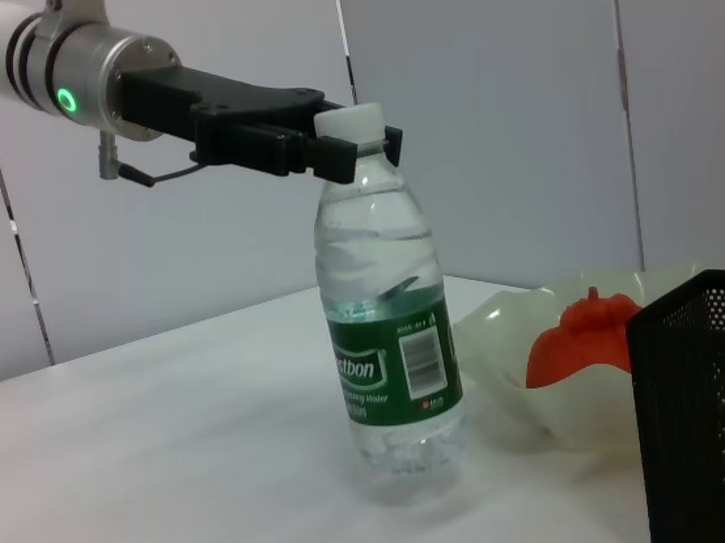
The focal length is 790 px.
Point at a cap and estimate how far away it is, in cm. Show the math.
Location: (360, 123)
Endpoints: (316, 133), (383, 120)
Span in pixels = sqrt((383 - 316)**2 + (133 - 120)**2) = 68 px
Physical span ~ 3.2 cm
Distance = focal length * physical span / span in pixels = 790 * 3.2 / 68 = 37.2 cm
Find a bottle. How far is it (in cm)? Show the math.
Location: (381, 280)
Endpoints: (346, 109), (418, 472)
Span in pixels = sqrt((418 - 346)**2 + (472 - 109)**2) = 370 px
Physical span ~ 18.4 cm
Distance = focal length * physical span / span in pixels = 790 * 18.4 / 370 = 39.3 cm
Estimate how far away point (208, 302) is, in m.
0.924
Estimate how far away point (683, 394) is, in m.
0.297
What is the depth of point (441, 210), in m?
0.882
